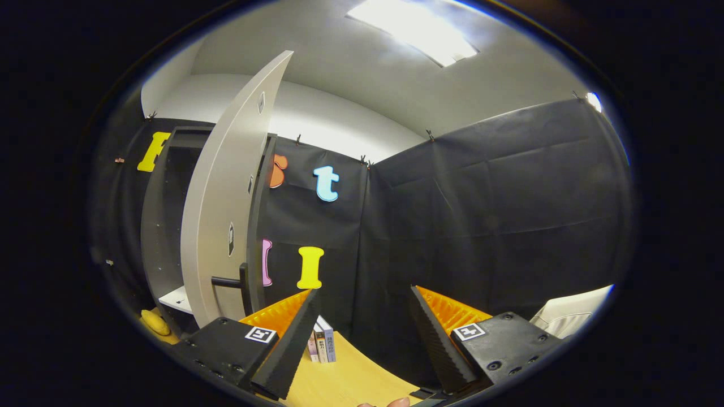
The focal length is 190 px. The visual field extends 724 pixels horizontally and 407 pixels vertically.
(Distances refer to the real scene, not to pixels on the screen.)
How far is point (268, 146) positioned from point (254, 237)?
0.255 metres

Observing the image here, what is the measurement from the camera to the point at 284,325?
0.261 ft

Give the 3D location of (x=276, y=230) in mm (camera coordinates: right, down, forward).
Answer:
(-417, 124, 801)

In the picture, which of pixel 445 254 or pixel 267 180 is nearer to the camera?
pixel 267 180

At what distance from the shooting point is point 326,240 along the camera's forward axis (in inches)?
36.87

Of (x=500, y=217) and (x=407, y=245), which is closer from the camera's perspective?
(x=500, y=217)

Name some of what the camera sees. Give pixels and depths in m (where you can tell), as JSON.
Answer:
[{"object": "table", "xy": [345, 379]}, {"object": "ceiling light panel", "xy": [419, 31]}, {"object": "black cloth wall", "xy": [480, 226], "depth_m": 0.541}, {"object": "dark bar handle", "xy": [228, 281]}, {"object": "door", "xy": [227, 215]}]

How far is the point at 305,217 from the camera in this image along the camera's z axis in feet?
2.955

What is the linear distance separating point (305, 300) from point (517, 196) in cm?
67.0

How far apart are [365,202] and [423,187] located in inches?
16.82

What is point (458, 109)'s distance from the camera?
1405mm

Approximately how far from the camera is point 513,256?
412 millimetres

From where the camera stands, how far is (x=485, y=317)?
6.9 cm

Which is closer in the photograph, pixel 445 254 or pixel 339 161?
pixel 445 254

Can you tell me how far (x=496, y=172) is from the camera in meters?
0.528

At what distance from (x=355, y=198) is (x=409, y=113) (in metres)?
1.316

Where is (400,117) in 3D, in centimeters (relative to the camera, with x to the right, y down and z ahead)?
(40.5, -111.2, 172.4)

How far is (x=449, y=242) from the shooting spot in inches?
24.47
